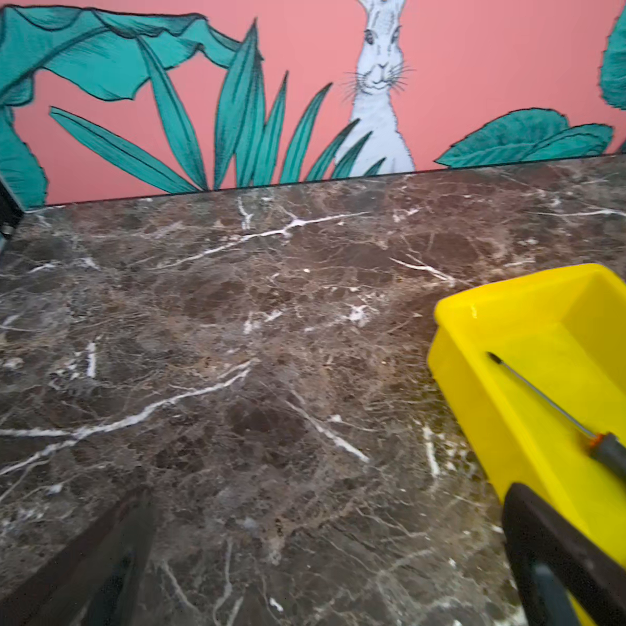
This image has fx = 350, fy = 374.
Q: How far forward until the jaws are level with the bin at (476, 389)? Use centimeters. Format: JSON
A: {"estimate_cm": 14.1}
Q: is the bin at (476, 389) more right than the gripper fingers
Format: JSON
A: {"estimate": true}
